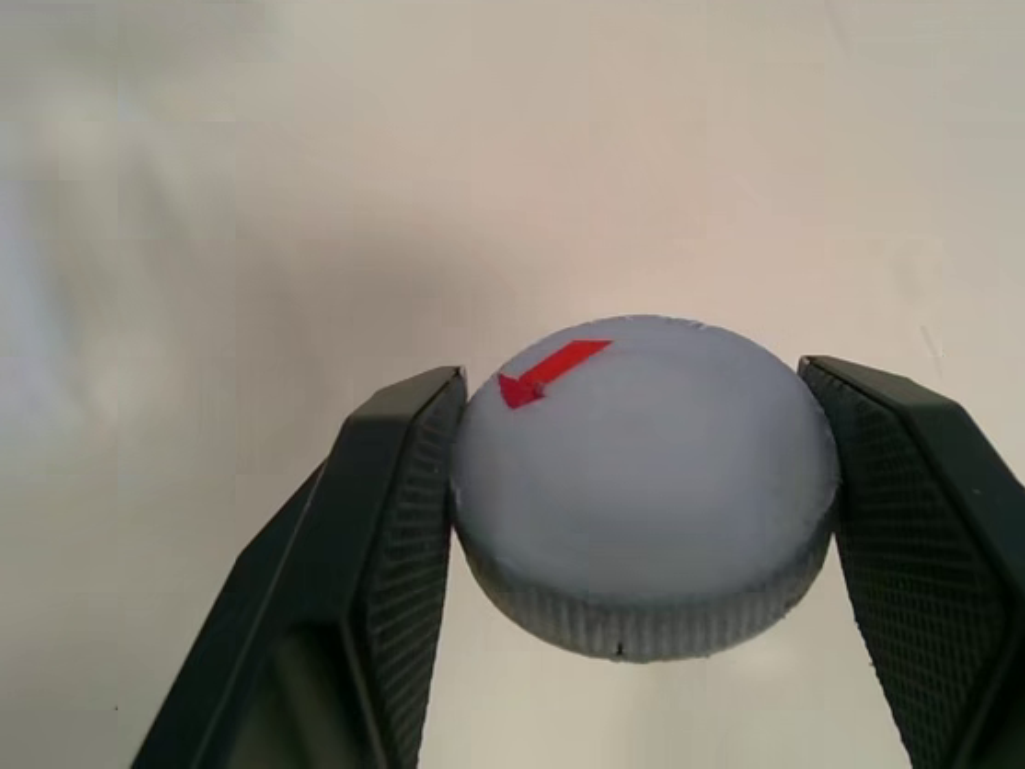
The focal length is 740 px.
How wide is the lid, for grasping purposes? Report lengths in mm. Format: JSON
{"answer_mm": 44}
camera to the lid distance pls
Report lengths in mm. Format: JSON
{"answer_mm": 79}
